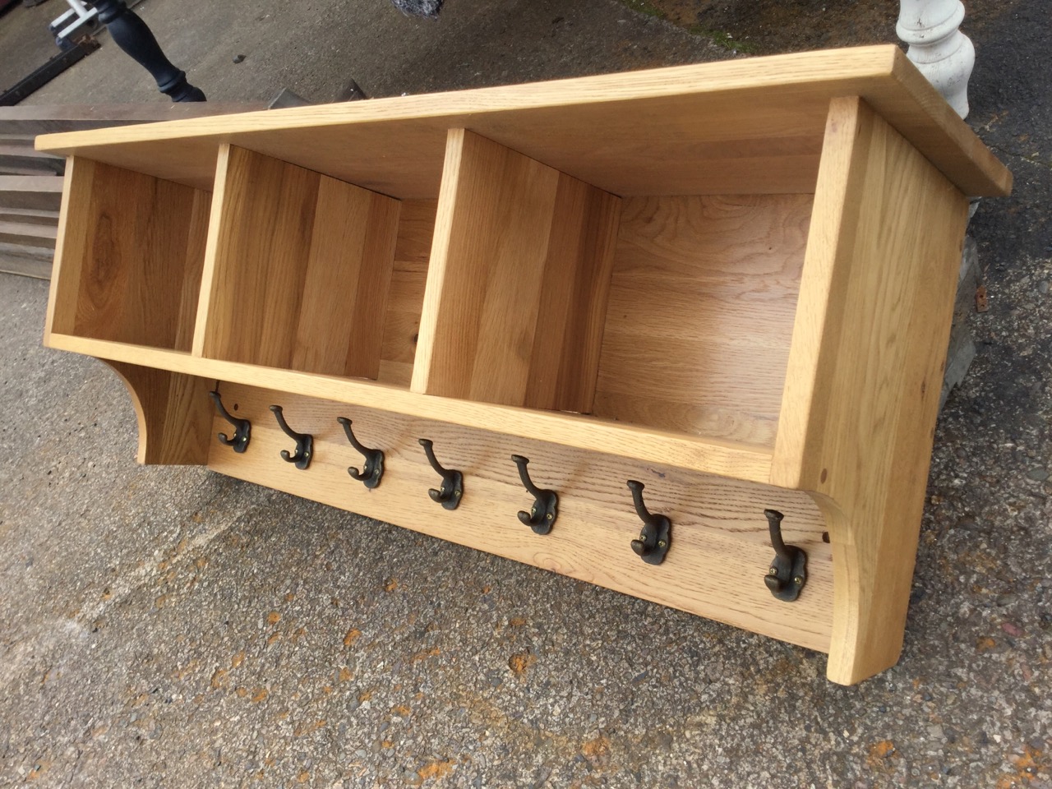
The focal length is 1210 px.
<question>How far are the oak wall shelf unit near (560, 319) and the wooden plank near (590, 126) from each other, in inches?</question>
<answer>12.9 inches</answer>
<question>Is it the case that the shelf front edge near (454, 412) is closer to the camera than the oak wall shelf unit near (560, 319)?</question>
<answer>yes</answer>
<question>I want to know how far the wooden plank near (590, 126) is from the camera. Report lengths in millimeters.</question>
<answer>1305 millimeters</answer>
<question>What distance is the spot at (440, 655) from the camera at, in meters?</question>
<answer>1.754 meters</answer>
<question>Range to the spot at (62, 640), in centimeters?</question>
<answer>215.8 centimeters</answer>
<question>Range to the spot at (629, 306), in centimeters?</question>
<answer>162.3 centimeters</answer>
